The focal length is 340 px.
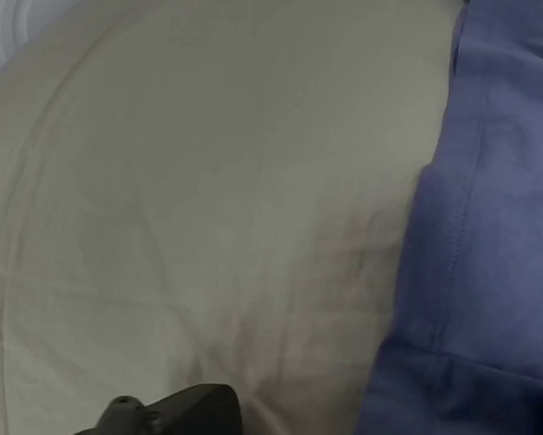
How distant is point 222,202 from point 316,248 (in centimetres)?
4.8

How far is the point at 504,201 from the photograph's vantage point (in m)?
0.12

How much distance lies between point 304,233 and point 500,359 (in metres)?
0.08

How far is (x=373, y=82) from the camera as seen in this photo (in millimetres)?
174

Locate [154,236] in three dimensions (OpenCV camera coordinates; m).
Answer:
(-0.052, 0.008, 0.151)

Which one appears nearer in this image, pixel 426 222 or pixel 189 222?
pixel 426 222

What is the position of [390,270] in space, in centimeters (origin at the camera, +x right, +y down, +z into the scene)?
(4.1, 1.9, 11.3)

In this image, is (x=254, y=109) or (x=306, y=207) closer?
(x=306, y=207)

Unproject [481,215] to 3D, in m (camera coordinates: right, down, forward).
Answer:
(0.080, -0.001, 0.114)

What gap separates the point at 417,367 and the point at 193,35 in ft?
0.94

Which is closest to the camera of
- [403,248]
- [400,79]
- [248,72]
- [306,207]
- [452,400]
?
[452,400]

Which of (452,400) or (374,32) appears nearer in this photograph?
(452,400)

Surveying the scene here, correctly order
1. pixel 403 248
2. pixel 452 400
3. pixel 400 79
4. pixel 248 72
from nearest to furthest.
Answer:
pixel 452 400
pixel 403 248
pixel 400 79
pixel 248 72

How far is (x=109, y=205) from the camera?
0.562ft

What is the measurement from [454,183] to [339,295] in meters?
0.07

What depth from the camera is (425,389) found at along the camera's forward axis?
89mm

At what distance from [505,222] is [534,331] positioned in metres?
0.05

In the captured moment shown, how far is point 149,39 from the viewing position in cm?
29.1

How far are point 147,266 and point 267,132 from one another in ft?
0.27

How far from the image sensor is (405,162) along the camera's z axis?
13.7 centimetres

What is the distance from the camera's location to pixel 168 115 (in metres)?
0.20

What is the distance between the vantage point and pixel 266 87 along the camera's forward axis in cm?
19.2

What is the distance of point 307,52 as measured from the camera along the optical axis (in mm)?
207
